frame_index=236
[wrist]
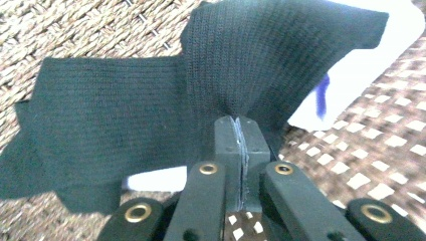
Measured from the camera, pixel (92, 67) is 12cm away.
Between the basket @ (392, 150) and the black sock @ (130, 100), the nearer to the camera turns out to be the basket.
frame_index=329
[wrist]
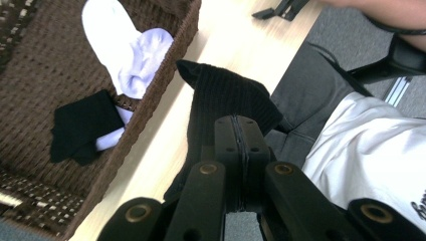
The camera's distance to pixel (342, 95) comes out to 53cm.
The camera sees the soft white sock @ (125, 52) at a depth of 37cm.
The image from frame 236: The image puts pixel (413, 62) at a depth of 13cm.
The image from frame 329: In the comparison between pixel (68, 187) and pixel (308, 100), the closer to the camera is pixel (68, 187).
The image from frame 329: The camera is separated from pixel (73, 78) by 38cm.
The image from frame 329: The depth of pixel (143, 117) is 34cm.
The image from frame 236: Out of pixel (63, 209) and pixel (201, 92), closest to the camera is pixel (201, 92).
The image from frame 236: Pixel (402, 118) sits 11cm from the camera.
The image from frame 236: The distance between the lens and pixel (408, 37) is 14cm.
